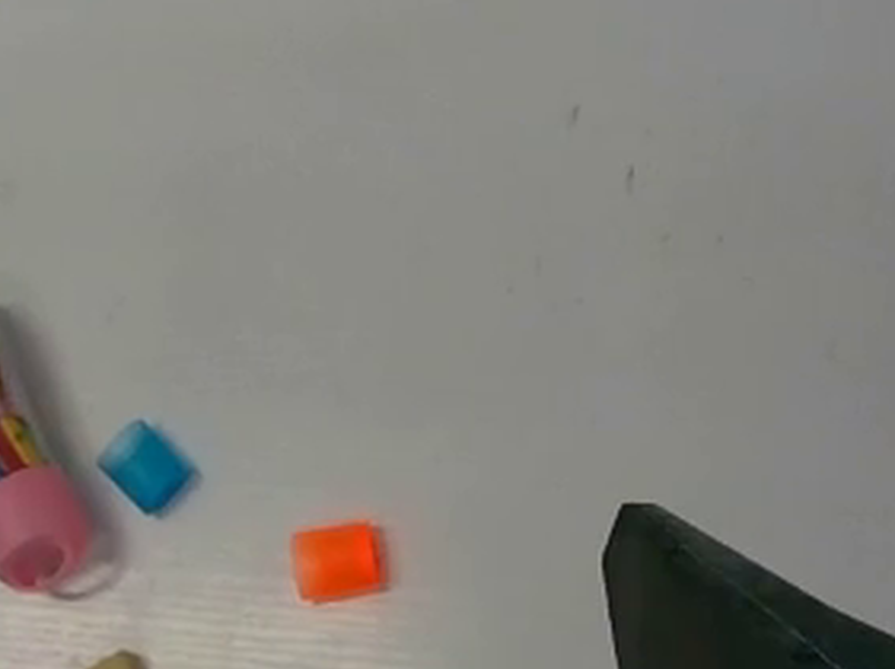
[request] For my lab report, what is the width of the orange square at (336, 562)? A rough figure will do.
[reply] The orange square at (336, 562): about 3 cm.
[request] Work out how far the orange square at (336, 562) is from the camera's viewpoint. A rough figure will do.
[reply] Somewhere near 47 cm.
